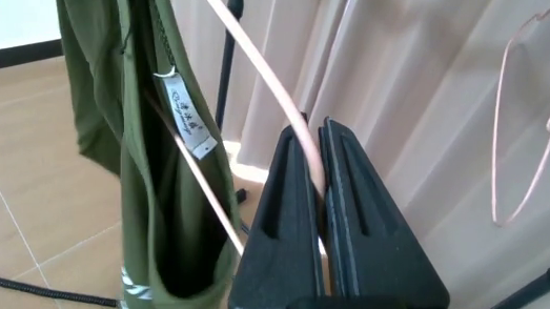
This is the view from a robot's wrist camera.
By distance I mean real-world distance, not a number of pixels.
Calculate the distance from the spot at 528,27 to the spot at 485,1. Looks like 91 millimeters.
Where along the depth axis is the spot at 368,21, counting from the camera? Close to 781 millimeters.
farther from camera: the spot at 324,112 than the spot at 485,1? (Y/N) Y
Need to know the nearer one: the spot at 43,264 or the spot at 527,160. the spot at 527,160
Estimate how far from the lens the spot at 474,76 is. It's 693 millimeters away.
